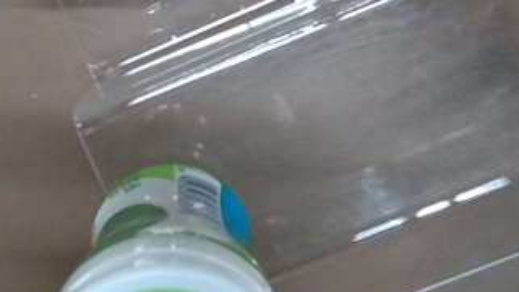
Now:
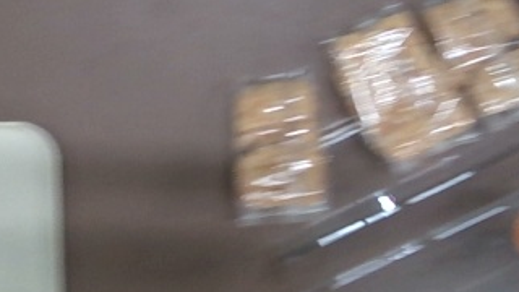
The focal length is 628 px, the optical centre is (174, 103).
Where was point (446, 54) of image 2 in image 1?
out of view
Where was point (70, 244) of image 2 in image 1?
out of view
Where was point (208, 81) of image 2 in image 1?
out of view
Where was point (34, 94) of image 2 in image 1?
out of view
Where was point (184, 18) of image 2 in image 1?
out of view
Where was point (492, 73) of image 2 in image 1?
out of view
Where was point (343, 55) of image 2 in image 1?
out of view
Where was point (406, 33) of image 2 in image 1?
out of view
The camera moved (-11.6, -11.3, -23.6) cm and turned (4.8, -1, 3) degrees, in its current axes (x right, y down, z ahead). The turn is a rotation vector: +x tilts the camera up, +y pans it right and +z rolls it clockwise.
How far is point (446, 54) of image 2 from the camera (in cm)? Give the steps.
Same point in image 1: out of view, so can't triangulate
Estimated depth ≈ 46.9 cm
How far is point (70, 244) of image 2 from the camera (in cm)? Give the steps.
Same point in image 1: out of view, so can't triangulate
Estimated depth ≈ 52.9 cm
